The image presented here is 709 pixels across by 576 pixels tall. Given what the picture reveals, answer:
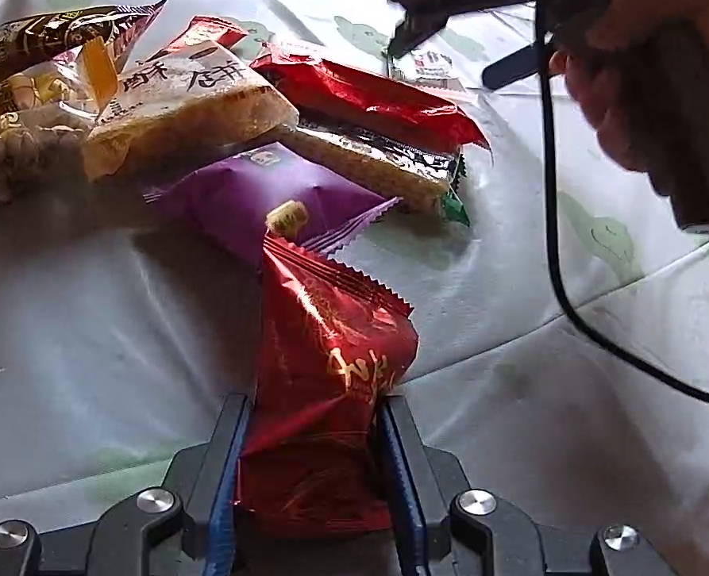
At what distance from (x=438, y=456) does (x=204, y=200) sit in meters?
0.100

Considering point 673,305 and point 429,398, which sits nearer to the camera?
point 429,398

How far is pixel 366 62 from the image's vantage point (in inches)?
11.36

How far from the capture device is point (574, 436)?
5.81 inches

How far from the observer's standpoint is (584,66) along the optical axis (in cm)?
15.8

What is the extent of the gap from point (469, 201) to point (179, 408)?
154 millimetres

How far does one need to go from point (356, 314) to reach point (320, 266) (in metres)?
0.016

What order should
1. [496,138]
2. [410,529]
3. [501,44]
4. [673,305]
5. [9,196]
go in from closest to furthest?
[410,529] → [9,196] → [673,305] → [496,138] → [501,44]

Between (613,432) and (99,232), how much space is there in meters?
0.193

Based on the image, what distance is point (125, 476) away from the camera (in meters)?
0.104

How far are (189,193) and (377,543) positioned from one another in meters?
0.116

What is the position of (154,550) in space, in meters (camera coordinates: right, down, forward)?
(-0.031, 0.042, 0.065)

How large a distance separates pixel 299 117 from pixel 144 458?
144 millimetres

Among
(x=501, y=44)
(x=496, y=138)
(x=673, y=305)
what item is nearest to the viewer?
(x=673, y=305)

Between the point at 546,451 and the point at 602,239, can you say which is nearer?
the point at 546,451

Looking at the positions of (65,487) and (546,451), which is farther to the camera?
(546,451)

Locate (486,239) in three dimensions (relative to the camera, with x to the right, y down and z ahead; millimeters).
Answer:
(56, -20, 201)

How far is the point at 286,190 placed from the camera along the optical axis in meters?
0.136

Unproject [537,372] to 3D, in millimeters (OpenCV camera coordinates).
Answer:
(64, 29, 161)

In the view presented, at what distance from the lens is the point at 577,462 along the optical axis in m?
0.142

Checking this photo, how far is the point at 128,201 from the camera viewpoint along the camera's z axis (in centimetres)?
15.9

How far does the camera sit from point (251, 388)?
129mm

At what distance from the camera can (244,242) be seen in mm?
137
